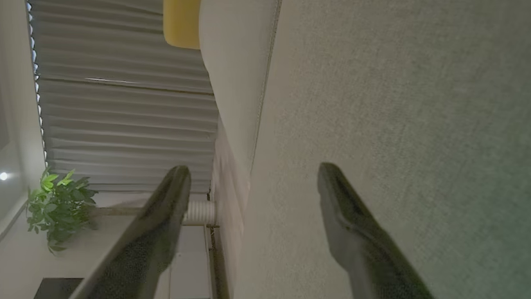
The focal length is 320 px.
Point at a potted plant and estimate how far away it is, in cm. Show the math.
Pixel: (59, 201)
Endpoints: (35, 232), (87, 178)
Apparent size = √((87 − 35)² + (232 − 178)²) = 75 px
True size ≈ 79.2 cm
Distance from the camera = focal length × true size ÷ apparent size = 320 × 79.2 ÷ 75 = 337.9 cm
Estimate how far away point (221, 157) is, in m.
3.536
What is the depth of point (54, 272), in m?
2.922
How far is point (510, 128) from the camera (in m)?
0.104
